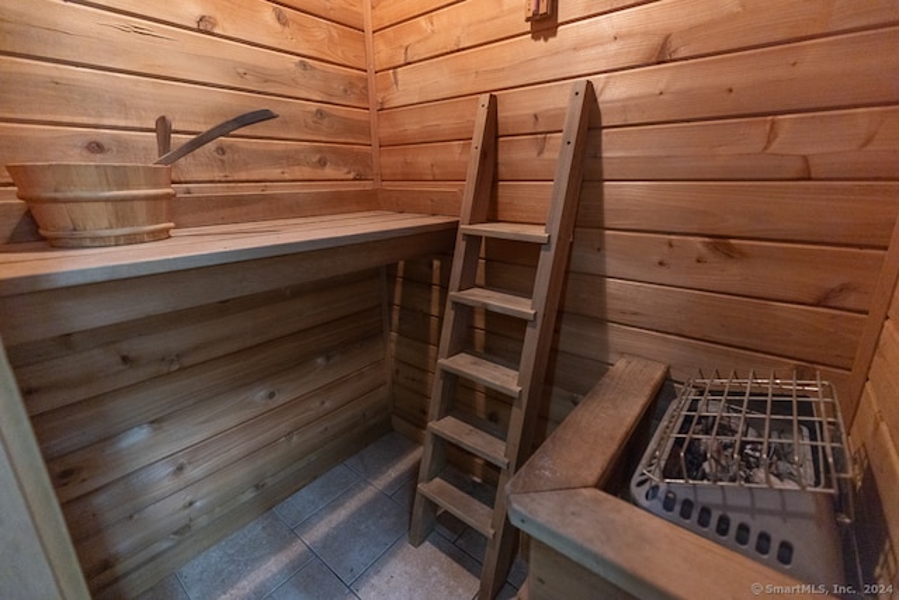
Q1. What distance is the wooden bucket near 97,201 from the camera at?
A1. 85.1 centimeters

Q2. Before I go further, how long is the wooden bucket near 97,201?
A2. 28.0 centimeters

Q3. Would a ruler show the sauna heater near 755,472 as wider than 20 centimeters?
A3. yes

Q4. Which is farther out, the dark gray tile near 354,530 or the sauna heater near 755,472?
A4. the dark gray tile

Q5. How far away does the ladder rung near 496,302 sit from the point where this was shot?
A5. 118.6 centimeters

Q6. Quick check: the dark gray tile near 354,530 wider than 60 centimeters?
A6. no

